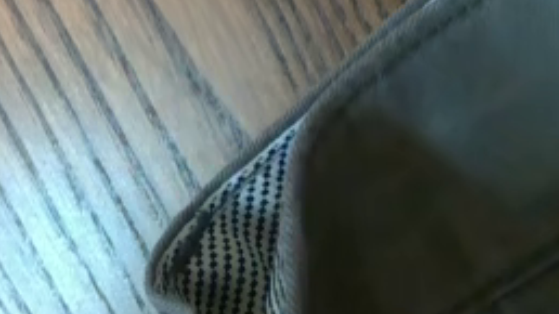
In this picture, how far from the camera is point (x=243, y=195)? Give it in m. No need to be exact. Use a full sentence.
Along the camera's viewing axis, point (x=243, y=195) is 0.13 m out.
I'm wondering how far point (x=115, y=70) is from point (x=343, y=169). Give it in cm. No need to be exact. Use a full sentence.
The distance from point (x=343, y=169) to point (x=115, y=70) is 5 cm.
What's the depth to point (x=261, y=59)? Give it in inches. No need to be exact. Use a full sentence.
From the lens, point (x=261, y=59) is about 5 in away.
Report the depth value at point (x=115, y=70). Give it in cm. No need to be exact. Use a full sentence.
Looking through the camera, point (x=115, y=70) is about 13 cm away.
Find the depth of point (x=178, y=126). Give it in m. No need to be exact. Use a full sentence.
The camera is separated from point (x=178, y=126) by 0.13 m.
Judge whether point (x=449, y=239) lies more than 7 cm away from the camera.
yes
